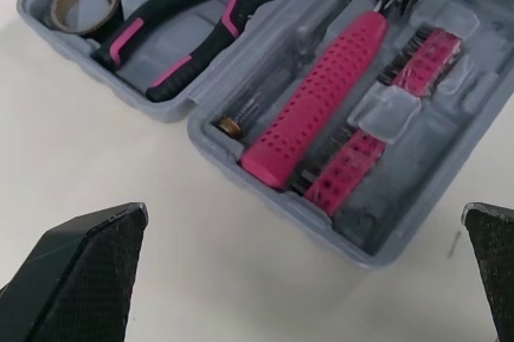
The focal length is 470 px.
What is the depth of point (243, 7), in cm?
25.9
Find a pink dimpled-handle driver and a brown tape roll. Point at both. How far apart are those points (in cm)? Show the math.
Pink dimpled-handle driver: pixel (317, 95), depth ≈ 23.7 cm
Brown tape roll: pixel (81, 20), depth ≈ 26.6 cm
Offset across the image ≈ 14.1 cm
Depth offset = 26.6 - 23.7 = 2.9 cm
Distance = √(offset across the image² + depth offset²) = √(14.1² + 2.9²) = 14.4 cm
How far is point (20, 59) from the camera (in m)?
0.267
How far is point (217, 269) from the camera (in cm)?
22.1
